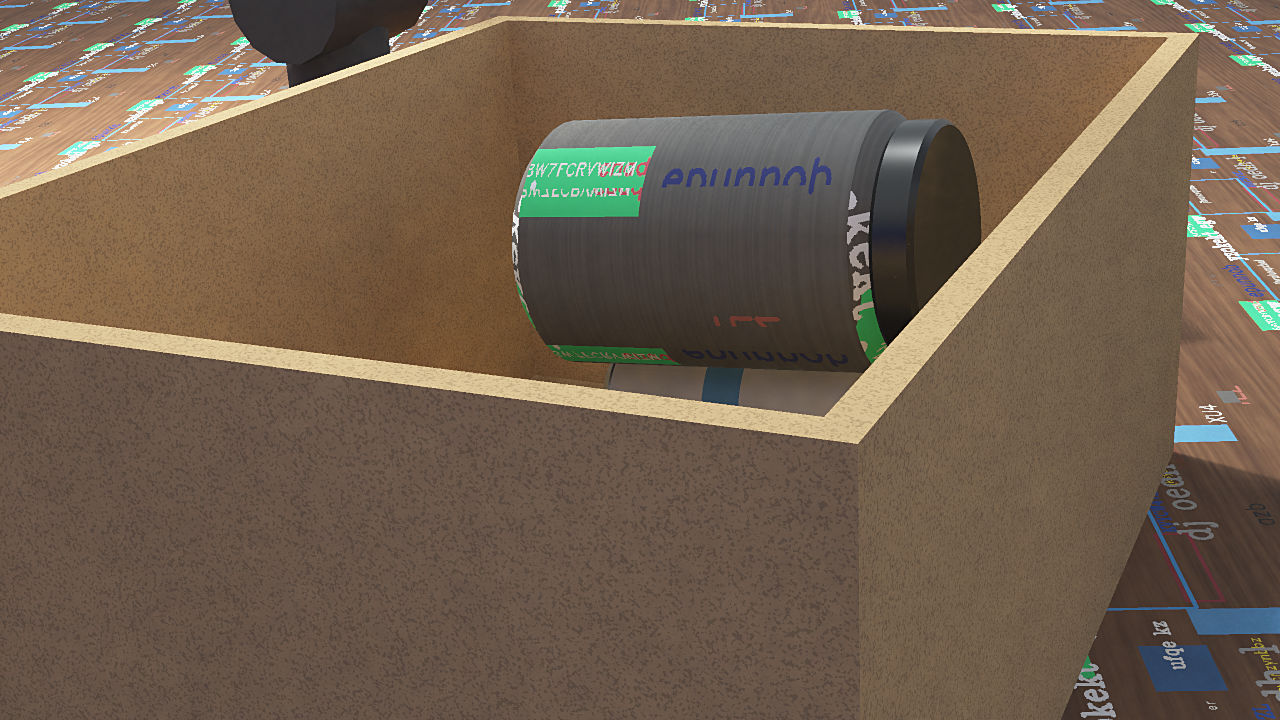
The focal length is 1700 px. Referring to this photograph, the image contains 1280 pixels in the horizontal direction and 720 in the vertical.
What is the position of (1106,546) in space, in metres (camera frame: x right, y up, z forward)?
(0.154, -0.061, 0.560)

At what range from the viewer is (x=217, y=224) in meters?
0.582

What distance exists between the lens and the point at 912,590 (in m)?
0.341

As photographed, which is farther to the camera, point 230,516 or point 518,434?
point 230,516

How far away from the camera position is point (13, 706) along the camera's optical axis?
42.4 cm

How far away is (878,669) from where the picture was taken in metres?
0.324

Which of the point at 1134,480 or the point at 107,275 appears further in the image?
the point at 1134,480

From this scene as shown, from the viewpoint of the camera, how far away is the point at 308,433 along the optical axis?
351 millimetres

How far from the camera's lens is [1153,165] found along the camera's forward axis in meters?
0.565

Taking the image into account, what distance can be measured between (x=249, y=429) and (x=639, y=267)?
0.229m

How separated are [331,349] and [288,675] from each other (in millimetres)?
285

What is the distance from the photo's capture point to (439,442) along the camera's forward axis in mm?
337

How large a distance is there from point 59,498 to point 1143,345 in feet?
1.203

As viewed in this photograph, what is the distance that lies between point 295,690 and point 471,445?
0.085 m

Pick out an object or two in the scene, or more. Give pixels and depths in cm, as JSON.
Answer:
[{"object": "jar", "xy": [741, 236], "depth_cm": 54.8}]

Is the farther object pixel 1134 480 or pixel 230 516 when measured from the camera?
pixel 1134 480

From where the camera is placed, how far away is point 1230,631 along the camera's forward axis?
558mm

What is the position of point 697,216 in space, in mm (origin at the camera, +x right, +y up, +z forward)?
(19, 47, 556)
